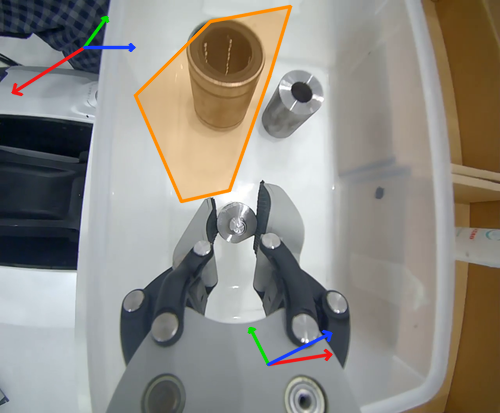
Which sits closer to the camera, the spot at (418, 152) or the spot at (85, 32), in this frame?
The spot at (418, 152)
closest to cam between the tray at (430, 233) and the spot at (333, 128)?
The tray at (430, 233)
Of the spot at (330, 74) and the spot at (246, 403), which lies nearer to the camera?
The spot at (246, 403)
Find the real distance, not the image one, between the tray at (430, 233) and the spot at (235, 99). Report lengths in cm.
15.6 cm
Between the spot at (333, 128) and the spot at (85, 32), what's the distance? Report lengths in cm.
44.3 cm
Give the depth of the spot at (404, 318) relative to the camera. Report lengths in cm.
12.0 cm
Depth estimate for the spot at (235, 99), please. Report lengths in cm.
13.1 cm
